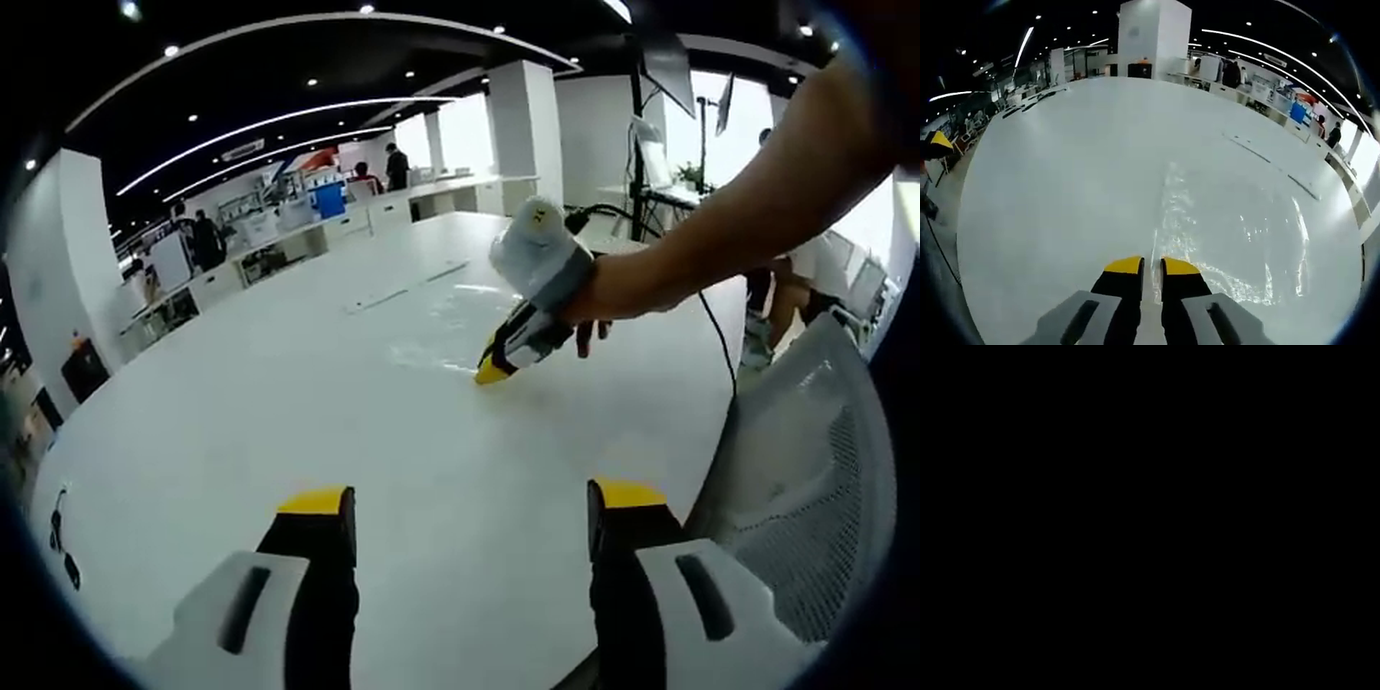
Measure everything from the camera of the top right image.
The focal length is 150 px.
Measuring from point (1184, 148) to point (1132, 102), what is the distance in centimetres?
31.6

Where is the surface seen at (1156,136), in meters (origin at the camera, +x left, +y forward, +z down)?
(-0.013, 0.286, -0.097)

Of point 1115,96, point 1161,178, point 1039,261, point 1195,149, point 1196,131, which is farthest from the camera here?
point 1115,96

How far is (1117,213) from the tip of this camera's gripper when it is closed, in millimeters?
62

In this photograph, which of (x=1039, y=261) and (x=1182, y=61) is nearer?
(x=1039, y=261)

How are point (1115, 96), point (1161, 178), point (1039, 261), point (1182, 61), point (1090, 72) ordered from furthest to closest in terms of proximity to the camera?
point (1090, 72) → point (1182, 61) → point (1115, 96) → point (1161, 178) → point (1039, 261)

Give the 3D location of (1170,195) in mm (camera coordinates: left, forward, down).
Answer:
(-25, 183, 12)

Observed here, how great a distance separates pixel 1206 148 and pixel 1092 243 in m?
0.247

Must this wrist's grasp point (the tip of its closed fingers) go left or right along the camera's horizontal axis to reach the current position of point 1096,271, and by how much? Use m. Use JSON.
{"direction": "left", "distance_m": 0.059}

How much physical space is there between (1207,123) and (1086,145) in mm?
310

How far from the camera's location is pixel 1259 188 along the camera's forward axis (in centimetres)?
20.3

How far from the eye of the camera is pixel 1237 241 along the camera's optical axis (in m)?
0.141

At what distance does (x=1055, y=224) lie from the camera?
0.141 metres

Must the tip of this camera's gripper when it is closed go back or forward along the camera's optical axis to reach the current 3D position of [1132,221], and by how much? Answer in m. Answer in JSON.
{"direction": "forward", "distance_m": 0.027}

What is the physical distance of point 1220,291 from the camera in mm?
104

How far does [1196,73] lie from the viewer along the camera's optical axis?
1.777 meters

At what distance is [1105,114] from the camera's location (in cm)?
36.4

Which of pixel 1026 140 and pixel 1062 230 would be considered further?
pixel 1026 140

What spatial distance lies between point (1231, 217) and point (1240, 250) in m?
0.044

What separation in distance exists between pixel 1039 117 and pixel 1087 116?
236 millimetres

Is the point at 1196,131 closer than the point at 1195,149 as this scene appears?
No

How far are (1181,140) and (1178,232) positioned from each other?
196mm

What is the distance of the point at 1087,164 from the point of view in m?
0.214

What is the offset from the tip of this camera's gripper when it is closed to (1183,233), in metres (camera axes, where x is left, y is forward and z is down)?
(-0.023, 0.020, -0.007)

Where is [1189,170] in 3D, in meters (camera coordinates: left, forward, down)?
(-0.057, 0.218, -0.022)

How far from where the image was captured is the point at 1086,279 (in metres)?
0.107

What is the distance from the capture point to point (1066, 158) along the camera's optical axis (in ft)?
0.732
